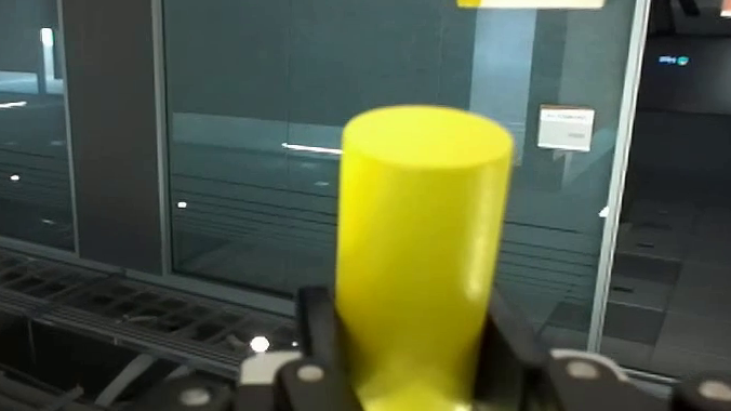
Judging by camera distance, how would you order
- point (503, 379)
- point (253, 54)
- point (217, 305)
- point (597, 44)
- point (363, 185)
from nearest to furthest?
point (363, 185) → point (503, 379) → point (597, 44) → point (253, 54) → point (217, 305)

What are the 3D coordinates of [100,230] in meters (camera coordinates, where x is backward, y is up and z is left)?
(-4.373, -0.142, 1.511)

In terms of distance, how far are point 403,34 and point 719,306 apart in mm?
2003

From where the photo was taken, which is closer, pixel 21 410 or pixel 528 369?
pixel 528 369

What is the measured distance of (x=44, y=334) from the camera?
13.594 ft

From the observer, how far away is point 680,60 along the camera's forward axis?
4176mm

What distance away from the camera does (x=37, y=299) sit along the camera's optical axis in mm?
4230

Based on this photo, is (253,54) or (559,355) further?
(253,54)

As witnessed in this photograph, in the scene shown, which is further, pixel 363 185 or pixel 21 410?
pixel 21 410

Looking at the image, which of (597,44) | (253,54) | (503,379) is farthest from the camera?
(253,54)

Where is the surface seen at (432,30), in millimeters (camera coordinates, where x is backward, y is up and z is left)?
(-3519, 747, -274)

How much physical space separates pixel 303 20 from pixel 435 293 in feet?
11.923

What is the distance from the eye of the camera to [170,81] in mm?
3932

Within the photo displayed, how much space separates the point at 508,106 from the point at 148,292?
222.1 cm

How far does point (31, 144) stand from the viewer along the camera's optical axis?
4.279m

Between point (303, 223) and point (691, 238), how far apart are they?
2.024m

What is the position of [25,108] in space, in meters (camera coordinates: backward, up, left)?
(-4.196, 0.537, 1.866)

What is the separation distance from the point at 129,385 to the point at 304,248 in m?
1.124

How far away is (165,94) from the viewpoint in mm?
3965

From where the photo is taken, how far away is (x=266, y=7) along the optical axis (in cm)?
367.5

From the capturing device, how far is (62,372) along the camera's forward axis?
4082mm

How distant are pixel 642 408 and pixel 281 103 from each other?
3.769m

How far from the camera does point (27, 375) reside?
13.332 ft
